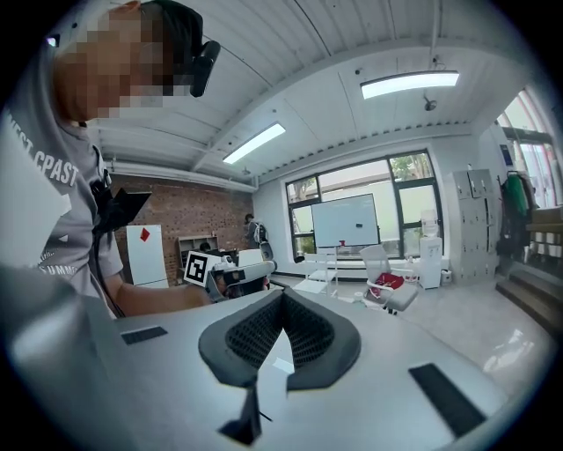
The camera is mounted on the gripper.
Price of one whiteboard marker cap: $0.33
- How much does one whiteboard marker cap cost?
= One whiteboard marker cap costs $0.33.
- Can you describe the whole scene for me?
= A person in a grey T-shirt and a dark cap, with their face blurred out, leans in on the left of a bright room with a white ceiling and strip lights. Dark, textured gripper fingers are in the foreground, and a black-and-white square marker is visible near the person's hand. Behind them are a brick wall, large windows, a whiteboard, a white office chair and grey lockers.
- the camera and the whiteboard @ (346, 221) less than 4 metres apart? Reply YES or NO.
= YES.
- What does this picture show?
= It shows a fisheye view of a bright workshop or office-like room, with dark gripper fingers in front and a person in a grey T-shirt on the left.
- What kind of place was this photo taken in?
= It was taken indoors, in a bright room that looks like an office or workshop.
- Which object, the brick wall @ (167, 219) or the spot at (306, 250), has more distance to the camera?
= spot at (306, 250)
